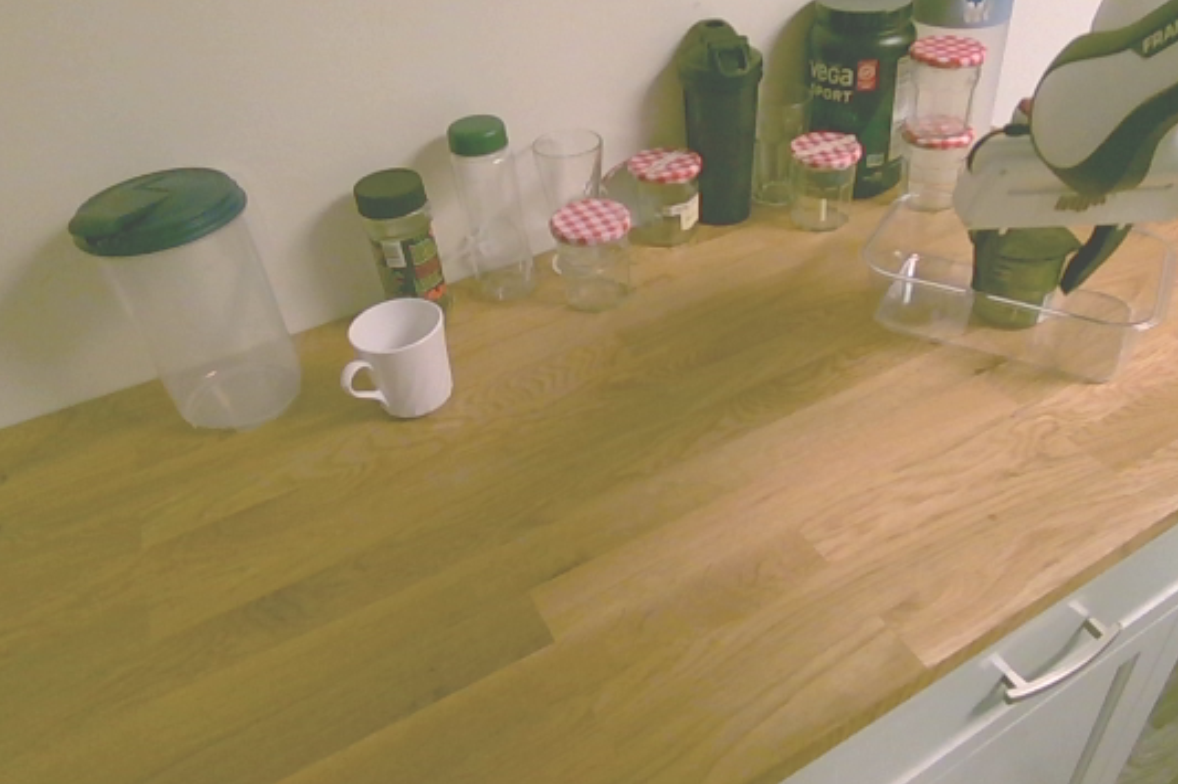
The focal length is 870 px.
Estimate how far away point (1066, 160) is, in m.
0.537
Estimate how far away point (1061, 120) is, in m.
0.531
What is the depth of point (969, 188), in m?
0.706
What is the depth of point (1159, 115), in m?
0.478
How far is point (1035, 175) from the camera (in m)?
0.689
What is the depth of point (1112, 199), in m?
0.715
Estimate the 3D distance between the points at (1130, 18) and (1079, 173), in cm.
13.7
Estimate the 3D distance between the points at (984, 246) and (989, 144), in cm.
12.1
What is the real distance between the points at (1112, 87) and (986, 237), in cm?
27.2
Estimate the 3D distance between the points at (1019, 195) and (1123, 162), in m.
0.196
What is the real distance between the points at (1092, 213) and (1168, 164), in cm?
21.3
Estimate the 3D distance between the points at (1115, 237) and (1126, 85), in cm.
30.6
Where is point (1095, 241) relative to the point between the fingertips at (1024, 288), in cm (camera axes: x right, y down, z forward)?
4.1, -3.8, -5.1
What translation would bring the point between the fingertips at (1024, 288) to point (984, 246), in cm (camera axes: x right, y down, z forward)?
-5.7, -3.4, -5.0
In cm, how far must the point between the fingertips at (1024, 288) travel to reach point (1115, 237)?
9.2
